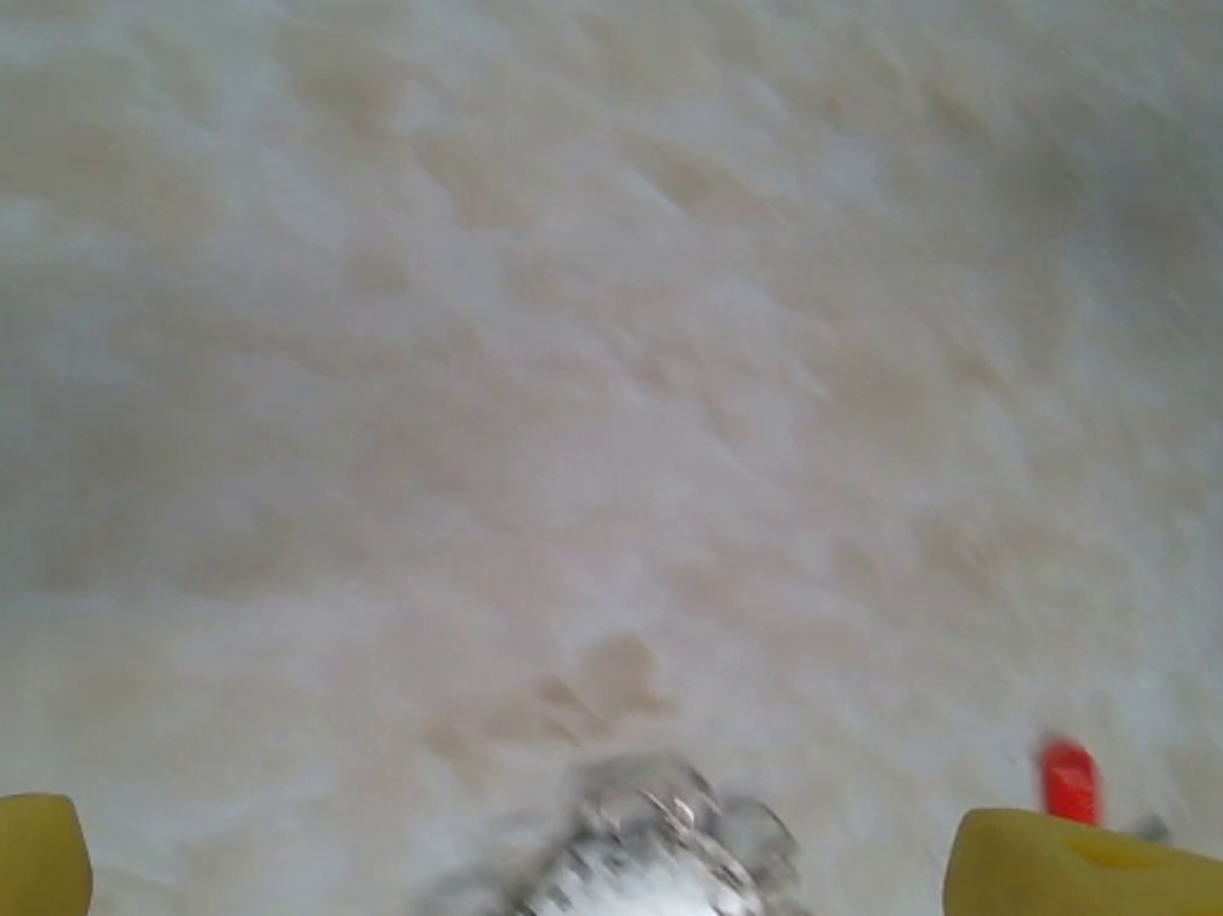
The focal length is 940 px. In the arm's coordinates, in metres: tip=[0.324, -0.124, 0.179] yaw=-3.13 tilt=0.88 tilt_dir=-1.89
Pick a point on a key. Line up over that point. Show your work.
Key: at (1069, 776)
Spot straight below the gripper: (280, 853)
Gap right in the image ≈ 0.269 m
Gap up in the image ≈ 0.026 m
Image right, in the arm's axes = (cos(yaw), sin(yaw)) = (cos(-3.13), sin(-3.13)) = (-1.000, -0.012)
Image up, in the arm's axes = (-sin(yaw), cos(yaw)) = (0.012, -1.000)
Move = gap right · image right + gap up · image up = 0.269 · (-1.000, -0.012) + 0.026 · (0.012, -1.000) = (-0.269, -0.029) m
Goal = tip + move = (0.324, -0.124) + (-0.269, -0.029) = (0.055, -0.153) m
Length of the move = √((-0.269)² + (-0.029)²) = 0.271 m
Lined up before moving (within 0.02 m)? 0.271 ≥ 0.02, so no
